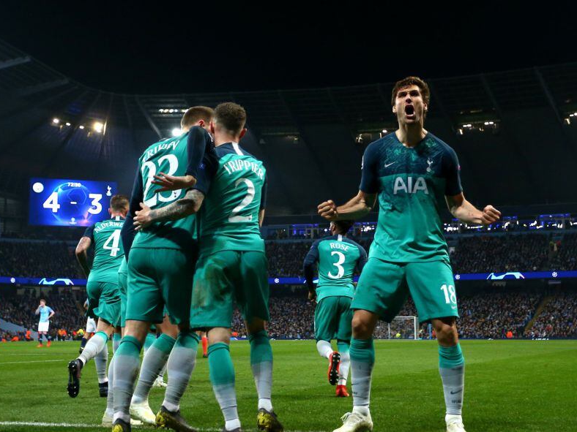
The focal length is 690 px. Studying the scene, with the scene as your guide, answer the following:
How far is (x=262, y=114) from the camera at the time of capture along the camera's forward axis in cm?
5573

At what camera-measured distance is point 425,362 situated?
16.9 metres

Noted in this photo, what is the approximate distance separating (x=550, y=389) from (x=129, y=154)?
54988 mm

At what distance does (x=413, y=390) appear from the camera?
9.40 metres

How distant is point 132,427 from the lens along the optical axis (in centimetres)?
566

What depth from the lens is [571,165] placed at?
2138 inches

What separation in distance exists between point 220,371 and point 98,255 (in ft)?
16.4

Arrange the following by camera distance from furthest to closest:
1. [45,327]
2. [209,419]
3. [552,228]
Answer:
[552,228] → [45,327] → [209,419]

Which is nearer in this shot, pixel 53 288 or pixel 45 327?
pixel 45 327

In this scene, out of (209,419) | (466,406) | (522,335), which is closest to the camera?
(209,419)

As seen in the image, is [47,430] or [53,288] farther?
[53,288]

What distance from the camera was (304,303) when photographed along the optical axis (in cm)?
6111

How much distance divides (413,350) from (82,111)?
38.6 meters

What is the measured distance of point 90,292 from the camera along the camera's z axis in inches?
363

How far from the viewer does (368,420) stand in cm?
539

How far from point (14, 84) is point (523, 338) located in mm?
40243

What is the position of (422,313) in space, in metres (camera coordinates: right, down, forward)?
(1.04, 0.76, 5.42)

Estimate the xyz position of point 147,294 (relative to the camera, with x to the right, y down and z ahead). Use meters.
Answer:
(-1.04, 0.58, 5.12)

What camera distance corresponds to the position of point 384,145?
19.2 ft

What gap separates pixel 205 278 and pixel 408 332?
44344mm

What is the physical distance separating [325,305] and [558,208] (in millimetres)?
52992

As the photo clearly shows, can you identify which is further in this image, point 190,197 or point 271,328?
point 271,328

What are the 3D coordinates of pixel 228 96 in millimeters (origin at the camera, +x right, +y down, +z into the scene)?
(-4631, -9318, 53838)
